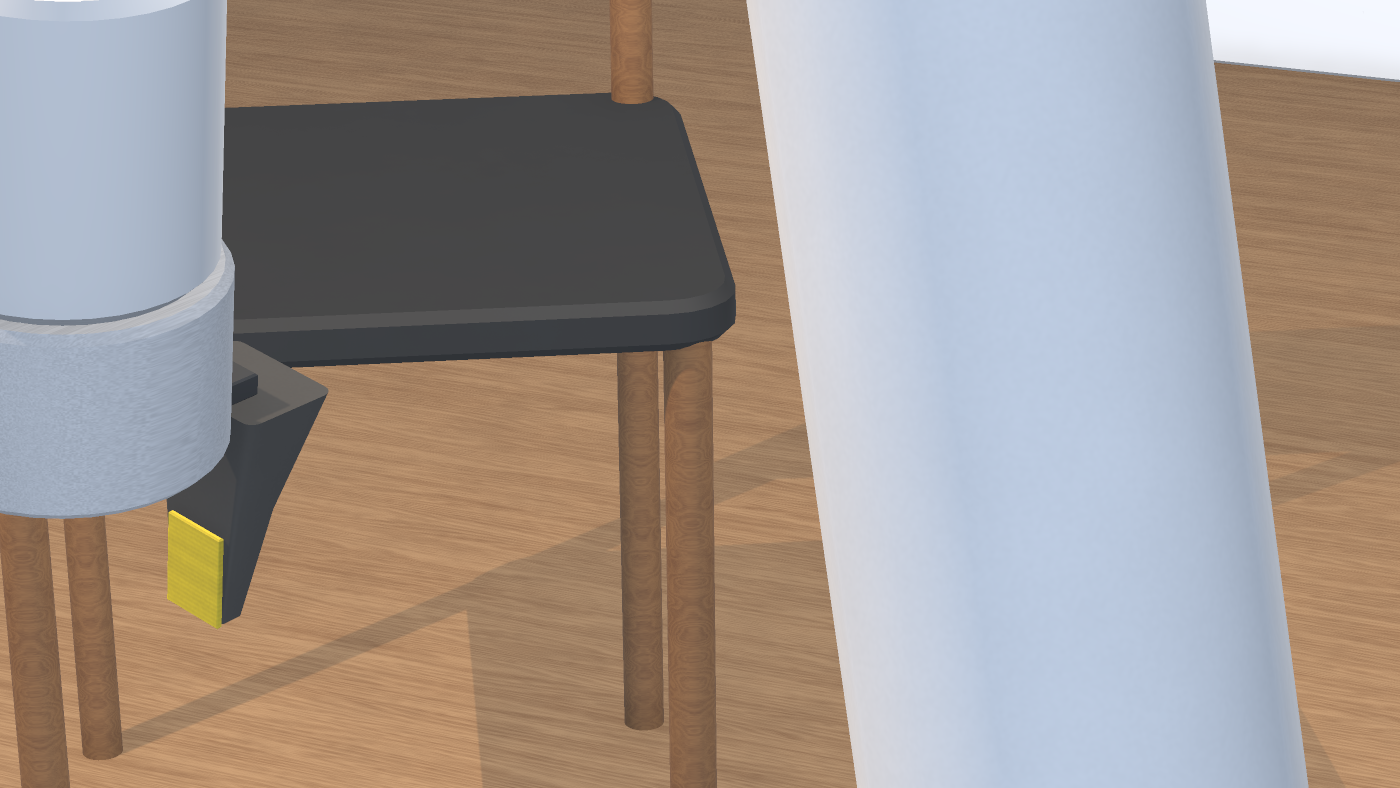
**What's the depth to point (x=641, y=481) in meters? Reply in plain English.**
2.47 m or so.

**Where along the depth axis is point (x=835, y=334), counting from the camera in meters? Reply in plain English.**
I'd estimate 0.36 m.

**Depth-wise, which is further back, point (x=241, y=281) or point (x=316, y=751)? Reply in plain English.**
Probably point (x=316, y=751).

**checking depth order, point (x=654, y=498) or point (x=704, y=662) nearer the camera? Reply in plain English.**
Point (x=704, y=662) is closer.

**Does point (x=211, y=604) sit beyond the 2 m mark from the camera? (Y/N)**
N.

